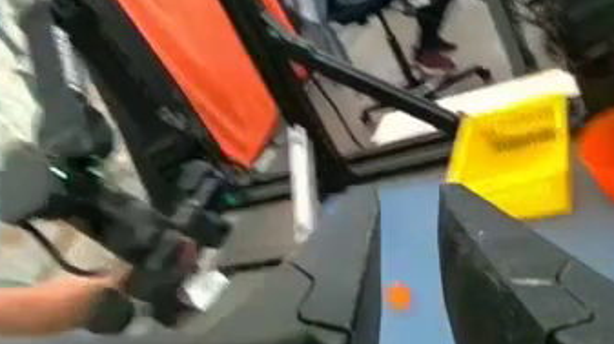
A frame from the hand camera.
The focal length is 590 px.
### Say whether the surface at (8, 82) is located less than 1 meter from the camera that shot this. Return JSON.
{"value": false}

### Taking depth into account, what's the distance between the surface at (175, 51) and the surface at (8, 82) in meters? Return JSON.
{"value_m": 0.787}

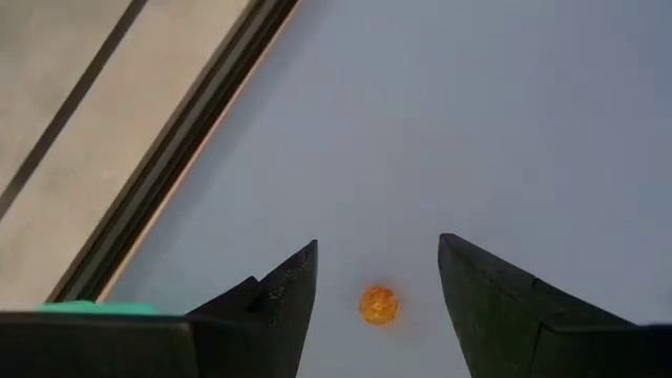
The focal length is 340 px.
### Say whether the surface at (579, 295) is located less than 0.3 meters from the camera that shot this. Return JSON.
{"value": true}

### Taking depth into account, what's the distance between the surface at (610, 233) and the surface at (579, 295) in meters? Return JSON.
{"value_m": 0.039}

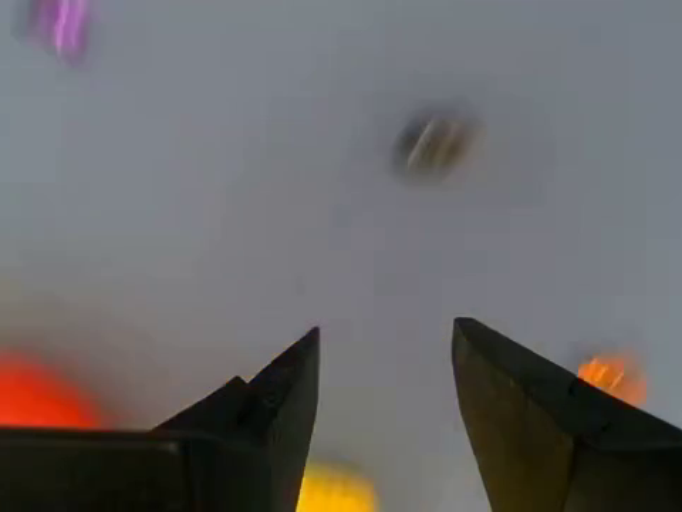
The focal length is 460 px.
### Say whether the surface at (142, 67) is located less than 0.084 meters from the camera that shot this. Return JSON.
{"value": false}

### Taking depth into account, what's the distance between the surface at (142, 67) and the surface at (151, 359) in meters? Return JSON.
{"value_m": 0.120}

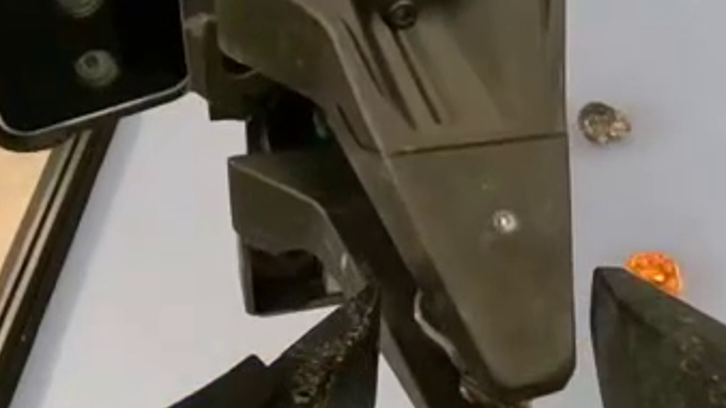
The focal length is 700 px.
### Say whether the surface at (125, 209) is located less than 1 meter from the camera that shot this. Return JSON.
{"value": true}

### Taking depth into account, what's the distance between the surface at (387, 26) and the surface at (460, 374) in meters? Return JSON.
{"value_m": 0.056}

